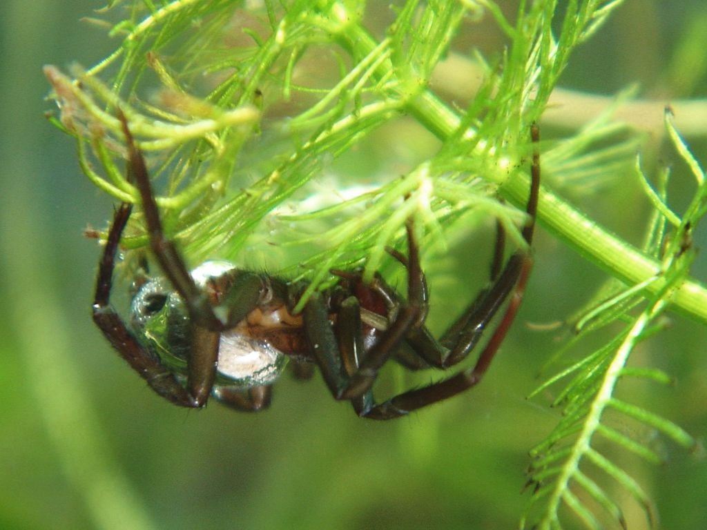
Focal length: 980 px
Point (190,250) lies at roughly four centimetres from the camera.
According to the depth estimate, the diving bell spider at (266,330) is five centimetres from the camera.
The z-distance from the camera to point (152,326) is five centimetres.
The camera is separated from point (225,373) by five centimetres.
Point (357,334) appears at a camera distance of five centimetres.
